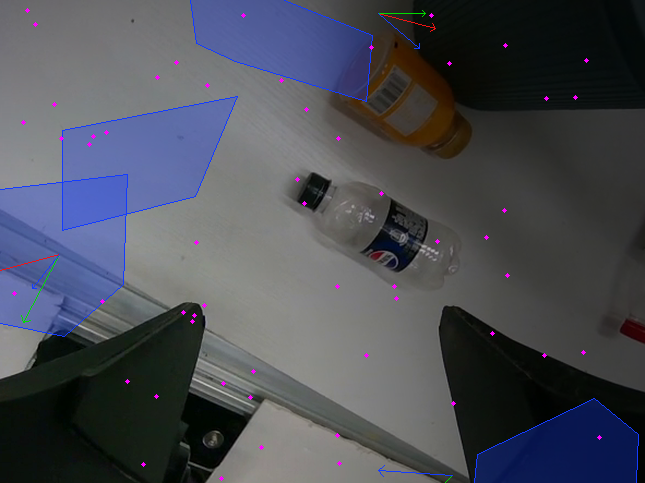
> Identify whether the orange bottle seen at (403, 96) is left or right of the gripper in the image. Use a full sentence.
With the gripper as reference, the orange bottle seen at (403, 96) sits to the right.
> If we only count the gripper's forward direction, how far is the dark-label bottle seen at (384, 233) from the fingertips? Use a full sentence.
Along the gripper's pointing direction, the dark-label bottle seen at (384, 233) lies ahead of the fingertips by 17.2 centimeters.
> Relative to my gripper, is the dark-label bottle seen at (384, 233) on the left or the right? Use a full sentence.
In this image, the dark-label bottle seen at (384, 233) sits on the gripper's right.
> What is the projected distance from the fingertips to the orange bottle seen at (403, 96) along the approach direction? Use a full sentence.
The forward offset of the orange bottle seen at (403, 96) from the gripper's fingertips along the gripper's axis is 22.6 centimeters.
